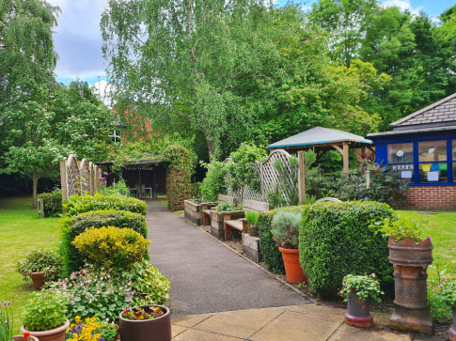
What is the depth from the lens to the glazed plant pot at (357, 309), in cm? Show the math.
Edge pixels: (353, 291), (353, 326)
Real size across the line of sight ≈ 35.2 cm
Apparent size = 326 − 291 = 35 px
Focal length ≈ 380 px
Distance = focal length × real size ÷ apparent size = 380 × 35.2 ÷ 35 = 382.2 cm
